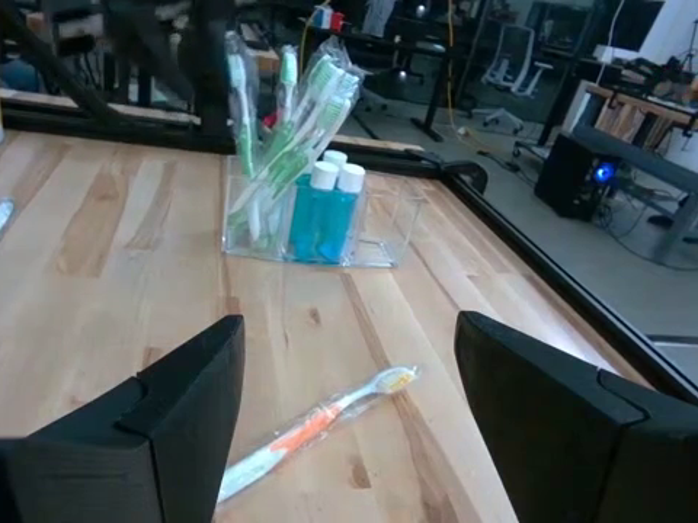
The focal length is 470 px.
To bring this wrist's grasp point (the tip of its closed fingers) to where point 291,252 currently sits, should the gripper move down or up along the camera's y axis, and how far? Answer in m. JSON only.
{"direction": "up", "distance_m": 0.027}

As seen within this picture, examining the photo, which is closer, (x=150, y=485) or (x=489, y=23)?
(x=150, y=485)

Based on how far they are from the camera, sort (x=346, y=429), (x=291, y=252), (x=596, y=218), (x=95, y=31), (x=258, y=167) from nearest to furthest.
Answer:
(x=346, y=429), (x=95, y=31), (x=258, y=167), (x=291, y=252), (x=596, y=218)

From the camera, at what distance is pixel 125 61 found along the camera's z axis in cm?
36.3

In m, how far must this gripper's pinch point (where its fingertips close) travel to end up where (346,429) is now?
0.204

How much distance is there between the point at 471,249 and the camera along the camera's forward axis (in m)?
0.571

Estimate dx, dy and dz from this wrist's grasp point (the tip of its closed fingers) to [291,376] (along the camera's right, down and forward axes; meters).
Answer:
(-0.042, 0.061, 0.213)

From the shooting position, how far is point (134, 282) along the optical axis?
37.0 centimetres

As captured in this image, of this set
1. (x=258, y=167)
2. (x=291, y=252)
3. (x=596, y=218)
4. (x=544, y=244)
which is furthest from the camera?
(x=596, y=218)

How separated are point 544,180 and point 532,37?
2.250 m

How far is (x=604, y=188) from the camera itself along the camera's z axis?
10.725 feet

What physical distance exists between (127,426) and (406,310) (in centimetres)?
37.7

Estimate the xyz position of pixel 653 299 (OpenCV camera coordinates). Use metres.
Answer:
(1.544, 0.196, 2.520)

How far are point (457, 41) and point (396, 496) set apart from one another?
5.131 meters

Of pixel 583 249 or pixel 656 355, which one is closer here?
pixel 656 355

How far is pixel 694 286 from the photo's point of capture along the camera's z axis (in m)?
2.792

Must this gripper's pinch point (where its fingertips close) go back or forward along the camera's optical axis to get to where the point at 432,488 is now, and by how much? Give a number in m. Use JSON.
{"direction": "forward", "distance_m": 0.163}

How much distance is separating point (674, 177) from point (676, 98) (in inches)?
27.22

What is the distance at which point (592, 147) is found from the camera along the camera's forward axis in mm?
3204

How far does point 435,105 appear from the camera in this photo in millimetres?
4810

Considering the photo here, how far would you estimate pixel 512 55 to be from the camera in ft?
16.585

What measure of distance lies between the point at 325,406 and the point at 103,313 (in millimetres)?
174

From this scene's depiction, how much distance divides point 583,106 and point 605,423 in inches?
162.09

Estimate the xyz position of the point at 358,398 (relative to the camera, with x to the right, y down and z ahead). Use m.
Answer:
(0.005, 0.089, 0.311)

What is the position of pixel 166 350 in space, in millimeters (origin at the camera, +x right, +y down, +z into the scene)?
(-125, 61, 316)

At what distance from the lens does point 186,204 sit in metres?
0.510

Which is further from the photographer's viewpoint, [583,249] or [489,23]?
[489,23]
